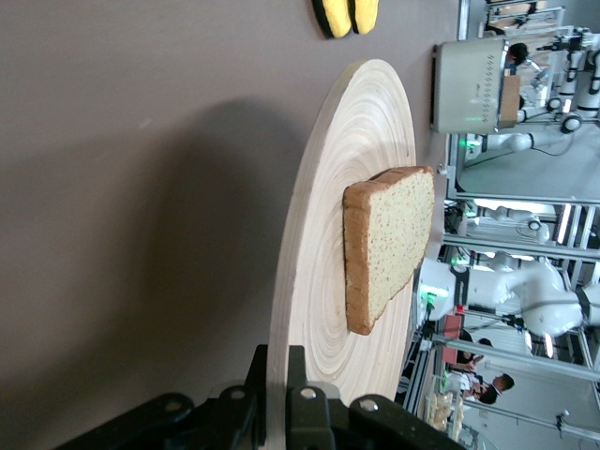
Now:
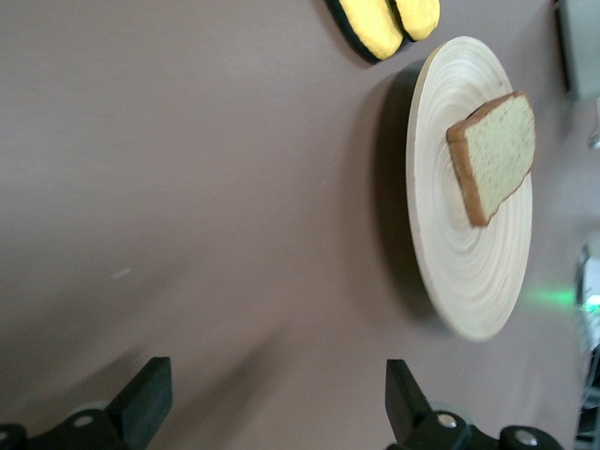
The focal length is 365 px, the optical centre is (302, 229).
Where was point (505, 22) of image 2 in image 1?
[405, 51]
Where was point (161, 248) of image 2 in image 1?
[177, 112]
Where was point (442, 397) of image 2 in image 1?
hidden
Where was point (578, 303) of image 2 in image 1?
[413, 290]
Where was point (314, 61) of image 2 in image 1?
[293, 16]
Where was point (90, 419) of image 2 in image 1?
on the gripper
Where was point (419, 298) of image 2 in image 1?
hidden
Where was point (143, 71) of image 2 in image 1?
out of view
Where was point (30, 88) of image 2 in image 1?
out of view
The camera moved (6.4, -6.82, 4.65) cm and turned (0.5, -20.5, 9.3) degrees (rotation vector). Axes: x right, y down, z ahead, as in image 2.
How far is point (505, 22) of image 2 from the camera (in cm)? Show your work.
Match in image 1: (405, 51)
Lens distortion: small
With the camera's turn undone = (405, 51) rotated by (-0.5, 20.5, -9.3) degrees = (529, -4)
Disparity in y = -4 - 22 = -26 px
Pixels from centre = -4 - 229 = -233 px
Depth = (focal length · move down - pixels from centre · move ahead) / disparity = (365 · (-6.82) - (-233) · 4.65) / (-26) = (-2489.3 - (-1083.45)) / (-26) = -1405.85 / (-26) = 54.1 cm
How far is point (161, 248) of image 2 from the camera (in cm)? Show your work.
Match in image 1: (177, 112)
Lens distortion: small
With the camera's turn undone = (177, 112) rotated by (-0.5, 20.5, -9.3) degrees = (296, 133)
Disparity in x = 296 - 161 = 135 px
Pixels from centre = 296 - 302 = -6 px
Depth = (focal length · move right - pixels from centre · move ahead) / disparity = (365 · 6.4 - (-6) · 4.65) / 135 = (2336 - (-27.9)) / 135 = 2363.9 / 135 = 17.5 cm
